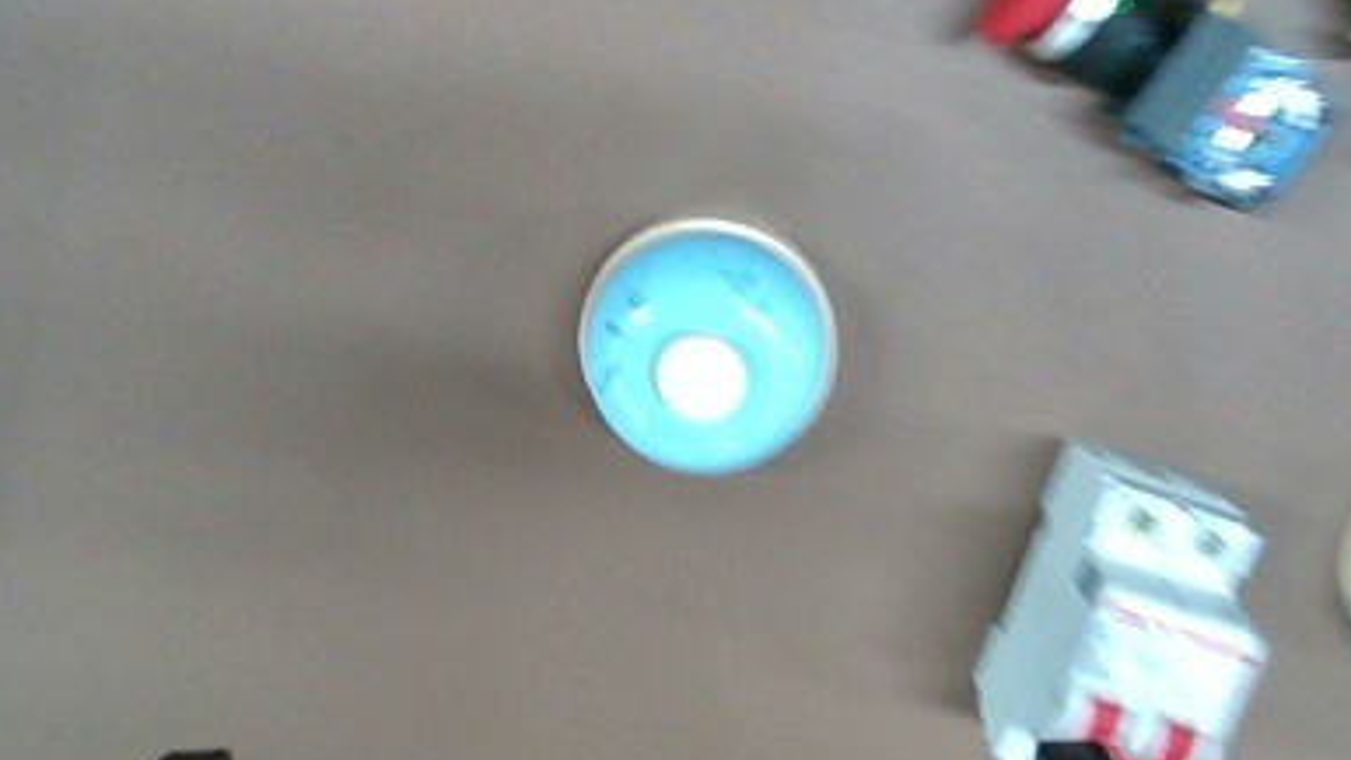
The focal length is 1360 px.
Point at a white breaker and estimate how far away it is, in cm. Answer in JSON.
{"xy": [1121, 614], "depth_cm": 29.4}
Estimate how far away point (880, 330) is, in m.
0.348
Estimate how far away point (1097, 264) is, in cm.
34.3
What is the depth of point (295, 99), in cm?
34.2
